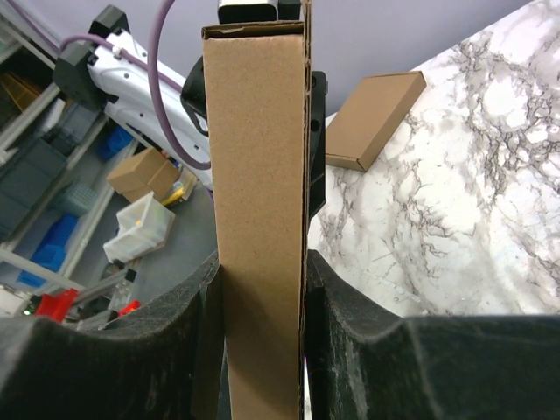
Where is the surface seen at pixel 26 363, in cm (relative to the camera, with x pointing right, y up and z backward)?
(-2.6, -1.5, -3.5)

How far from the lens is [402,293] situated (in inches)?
16.35

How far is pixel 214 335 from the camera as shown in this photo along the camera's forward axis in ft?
0.371

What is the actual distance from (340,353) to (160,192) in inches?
36.10

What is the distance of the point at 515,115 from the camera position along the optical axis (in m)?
0.460

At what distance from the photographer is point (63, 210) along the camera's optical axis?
2.121 meters

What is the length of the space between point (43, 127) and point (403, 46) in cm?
229.2

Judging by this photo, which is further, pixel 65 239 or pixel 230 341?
pixel 65 239

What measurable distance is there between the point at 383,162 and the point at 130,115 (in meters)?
0.390

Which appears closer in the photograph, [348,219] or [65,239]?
[348,219]

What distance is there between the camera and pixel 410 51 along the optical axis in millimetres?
675

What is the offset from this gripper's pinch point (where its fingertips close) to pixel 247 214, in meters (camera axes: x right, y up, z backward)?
(-0.004, 0.017, 0.038)

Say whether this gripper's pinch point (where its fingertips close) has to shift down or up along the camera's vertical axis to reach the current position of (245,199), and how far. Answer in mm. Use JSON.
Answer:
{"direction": "up", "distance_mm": 22}

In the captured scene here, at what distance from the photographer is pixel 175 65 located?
727 millimetres

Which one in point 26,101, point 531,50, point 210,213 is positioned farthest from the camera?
point 26,101

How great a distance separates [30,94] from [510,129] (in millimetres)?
2576

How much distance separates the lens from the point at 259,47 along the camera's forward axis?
0.310ft

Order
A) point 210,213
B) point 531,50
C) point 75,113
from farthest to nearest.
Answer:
point 75,113 > point 210,213 > point 531,50

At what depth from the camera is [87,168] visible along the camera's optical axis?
2406 millimetres

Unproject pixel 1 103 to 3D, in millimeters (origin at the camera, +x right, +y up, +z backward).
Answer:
(-1650, 635, -2004)

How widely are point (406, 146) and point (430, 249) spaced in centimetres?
20.1

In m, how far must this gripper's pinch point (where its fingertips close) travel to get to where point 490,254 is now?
0.329

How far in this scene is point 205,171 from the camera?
1.748 ft

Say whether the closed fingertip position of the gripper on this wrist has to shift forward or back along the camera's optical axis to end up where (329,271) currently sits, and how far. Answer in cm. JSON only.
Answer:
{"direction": "back", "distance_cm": 3.7}

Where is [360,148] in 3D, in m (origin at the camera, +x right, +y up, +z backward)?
(0.131, 0.105, -0.574)

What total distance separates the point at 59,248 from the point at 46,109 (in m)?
0.952

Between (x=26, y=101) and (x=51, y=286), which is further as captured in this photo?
(x=26, y=101)
